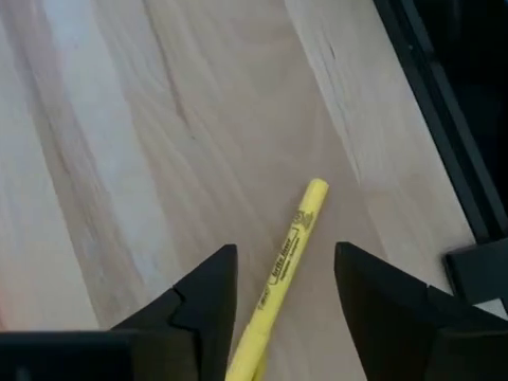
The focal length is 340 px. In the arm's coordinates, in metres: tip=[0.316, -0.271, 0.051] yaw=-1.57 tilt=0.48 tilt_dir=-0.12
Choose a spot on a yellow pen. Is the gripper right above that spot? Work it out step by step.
Yellow pen: at (288, 254)
Spot straight below the gripper: (268, 249)
Offset right in the image ≈ 0.008 m
Offset up in the image ≈ -0.002 m
Image right, in the arm's axes = (cos(yaw), sin(yaw)) = (cos(-1.57), sin(-1.57)) = (0.001, -1.000)
Image up, in the arm's axes = (-sin(yaw), cos(yaw)) = (1.000, 0.001)
Move = offset right · image right + offset up · image up = 0.008 · (0.001, -1.000) + (-0.002) · (1.000, 0.001) = (-0.002, -0.008) m
Goal = tip + move = (0.316, -0.271) + (-0.002, -0.008) = (0.314, -0.279) m
Distance to move = √((-0.002)² + (-0.008)²) = 0.008 m
Lined up (within 0.02 m)? 0.008 < 0.02, so yes
